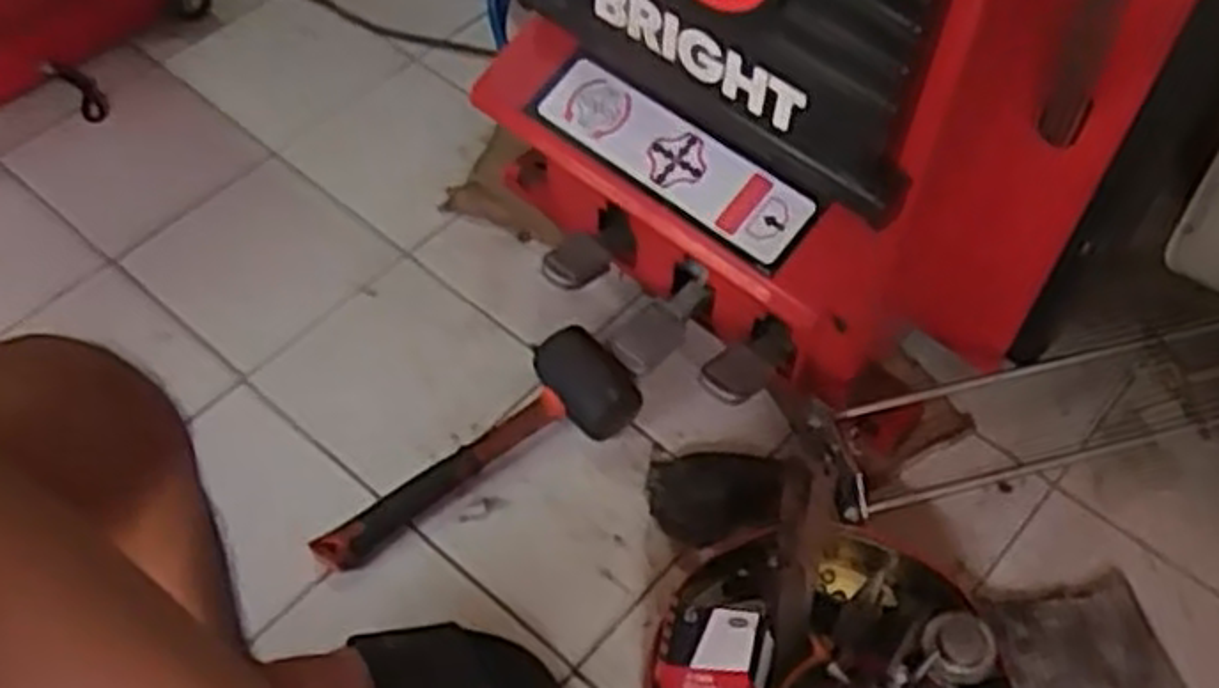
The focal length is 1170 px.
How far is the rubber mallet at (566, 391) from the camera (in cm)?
96.8
